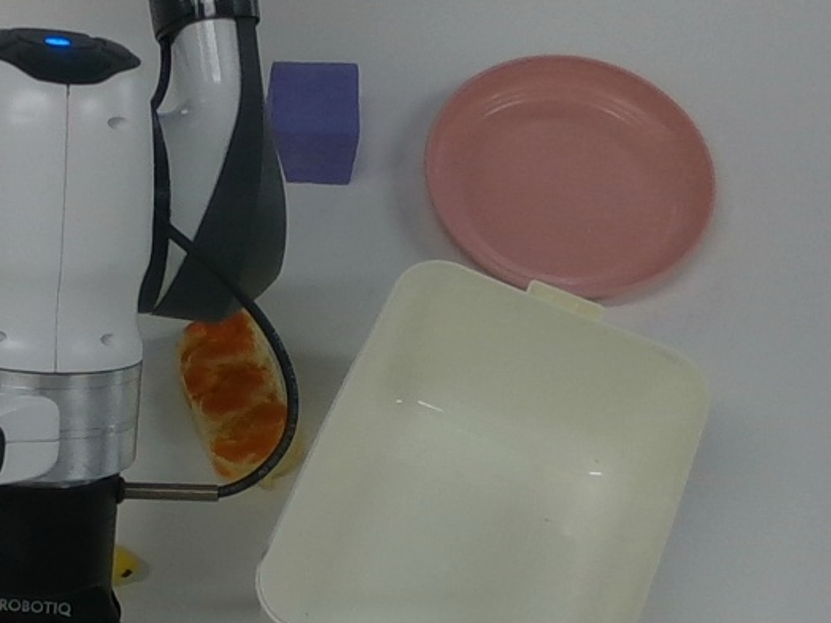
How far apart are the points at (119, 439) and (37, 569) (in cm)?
6.5
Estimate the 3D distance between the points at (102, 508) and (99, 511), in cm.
0.2
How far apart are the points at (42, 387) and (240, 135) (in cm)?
17.4
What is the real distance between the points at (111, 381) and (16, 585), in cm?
9.7
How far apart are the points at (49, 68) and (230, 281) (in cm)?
15.9
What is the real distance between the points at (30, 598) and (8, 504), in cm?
4.3
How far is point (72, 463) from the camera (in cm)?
58.4
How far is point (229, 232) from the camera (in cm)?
65.7
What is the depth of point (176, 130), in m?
0.661
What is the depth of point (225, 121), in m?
0.667
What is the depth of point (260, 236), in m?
0.666
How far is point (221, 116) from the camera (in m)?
0.667
